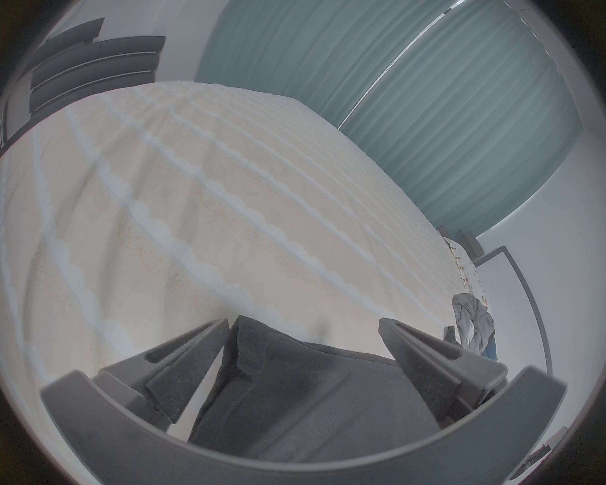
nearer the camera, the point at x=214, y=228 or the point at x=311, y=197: the point at x=214, y=228
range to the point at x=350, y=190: 362 mm
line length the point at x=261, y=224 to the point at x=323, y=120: 979 mm
